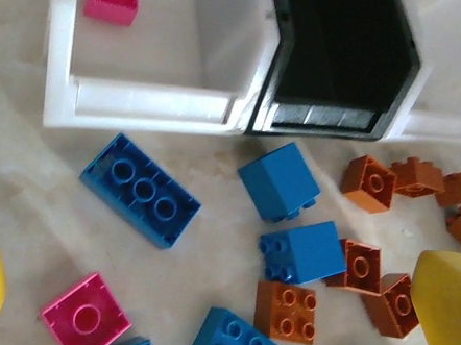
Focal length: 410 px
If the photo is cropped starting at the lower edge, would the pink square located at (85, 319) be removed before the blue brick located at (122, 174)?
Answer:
yes
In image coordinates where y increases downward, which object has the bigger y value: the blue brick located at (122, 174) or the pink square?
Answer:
the pink square
